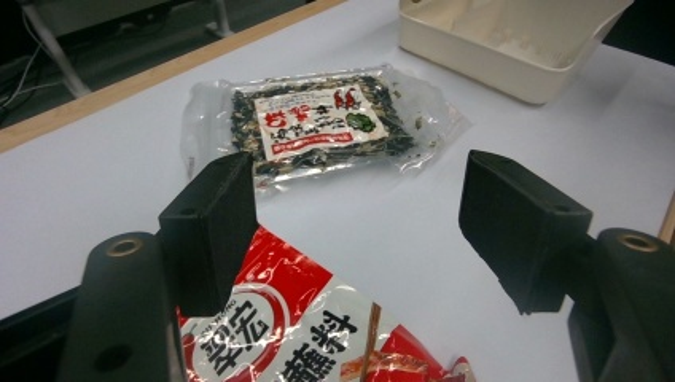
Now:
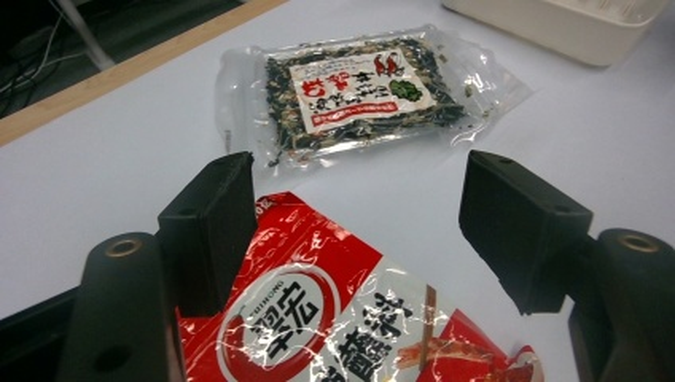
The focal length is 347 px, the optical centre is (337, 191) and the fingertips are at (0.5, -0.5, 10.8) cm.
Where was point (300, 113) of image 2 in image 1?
[261, 142]
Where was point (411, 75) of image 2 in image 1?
[366, 109]
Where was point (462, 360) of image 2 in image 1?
[400, 371]
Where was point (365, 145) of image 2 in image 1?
[320, 172]
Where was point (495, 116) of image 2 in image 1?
[441, 147]
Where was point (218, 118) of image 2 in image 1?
[184, 146]
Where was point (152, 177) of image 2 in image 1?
[115, 201]
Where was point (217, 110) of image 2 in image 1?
[183, 139]
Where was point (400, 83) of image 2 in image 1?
[356, 116]
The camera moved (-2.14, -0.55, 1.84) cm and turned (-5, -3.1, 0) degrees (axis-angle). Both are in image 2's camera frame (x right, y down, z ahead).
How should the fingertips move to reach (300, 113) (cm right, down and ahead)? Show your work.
Same point in image 1: (261, 142)
Lens distortion: small
Corrected for the turn = (261, 142) rotated by (5, 3.1, 0) degrees = (279, 111)
Parallax in x = 279 - 300 = -21 px
Pixels from centre = 279 - 337 = -58 px
Depth = (focal length · move right - pixels from centre · move ahead) / parallax = (347 · (-2.14) - (-58) · 1.84) / (-21) = (-742.58 - (-106.72)) / (-21) = -635.86 / (-21) = 30.3 cm
Right of the camera = (x - centre x) · depth / focal length = (300 - 337) · 30.3 / 347 = -3.2 cm
Down from the camera = (y - centre y) · depth / focal length = (113 - 191) · 30.3 / 347 = -6.8 cm
From the fingertips = (right, down, depth) - fingertips = (-3.2, -6.8, 30.3) - (0.5, -0.5, 10.8) = (-3.7, -6.3, 19.5) cm
Would the fingertips close on that exact spot? no
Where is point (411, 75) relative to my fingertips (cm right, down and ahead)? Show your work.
Same point in image 1: (366, 109)
Lens distortion: small
Corrected for the turn = (366, 109) rotated by (5, 3.1, 0) degrees = (386, 76)
Parallax in x = 386 - 411 = -25 px
Pixels from centre = 386 - 337 = 49 px
Depth = (focal length · move right - pixels from centre · move ahead) / parallax = (347 · (-2.14) - 49 · 1.84) / (-25) = (-742.58 - 90.16) / (-25) = -832.74 / (-25) = 33.3 cm
Right of the camera = (x - centre x) · depth / focal length = (411 - 337) · 33.3 / 347 = 7.1 cm
Down from the camera = (y - centre y) · depth / focal length = (75 - 191) · 33.3 / 347 = -11.1 cm
From the fingertips = (right, down, depth) - fingertips = (7.1, -11.1, 33.3) - (0.5, -0.5, 10.8) = (6.6, -10.6, 22.5) cm
Would the fingertips close on that exact spot? no
